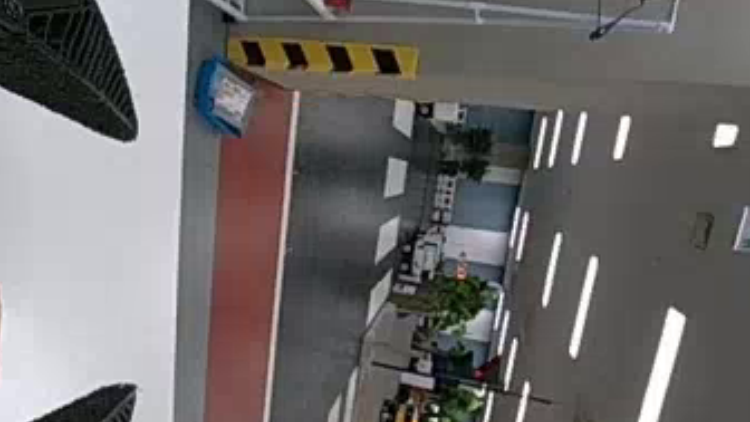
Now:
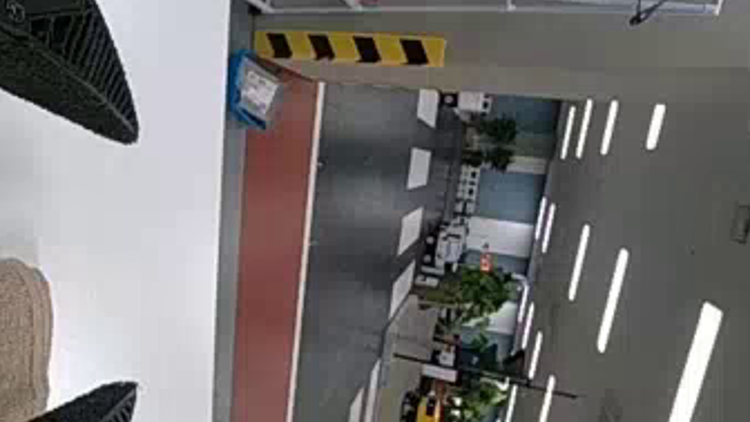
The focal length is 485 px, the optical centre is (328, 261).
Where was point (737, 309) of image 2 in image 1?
[700, 314]
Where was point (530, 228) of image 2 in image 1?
[504, 237]
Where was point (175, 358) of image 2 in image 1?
[133, 357]
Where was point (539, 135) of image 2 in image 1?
[513, 145]
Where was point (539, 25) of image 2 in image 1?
[506, 38]
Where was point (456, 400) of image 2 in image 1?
[434, 408]
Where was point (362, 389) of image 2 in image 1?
[340, 397]
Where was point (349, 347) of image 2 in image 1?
[326, 355]
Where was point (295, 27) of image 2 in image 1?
[269, 36]
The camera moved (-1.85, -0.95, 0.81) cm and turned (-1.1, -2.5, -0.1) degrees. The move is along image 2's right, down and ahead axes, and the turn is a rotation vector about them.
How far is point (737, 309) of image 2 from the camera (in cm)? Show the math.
Match in image 1: (700, 314)
Lens distortion: small
Corrected for the turn = (700, 314) rotated by (1.1, 2.5, 0.1) degrees = (734, 307)
Disparity in x = 734 - 737 = -3 px, too small to triangulate
Estimated depth: about 304.6 cm
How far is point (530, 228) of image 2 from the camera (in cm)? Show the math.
Match in image 1: (504, 237)
Lens distortion: small
Corrected for the turn = (504, 237) rotated by (1.1, 2.5, 0.1) degrees = (529, 227)
Disparity in x = 529 - 530 = -1 px, too small to triangulate
Estimated depth: about 1278.1 cm
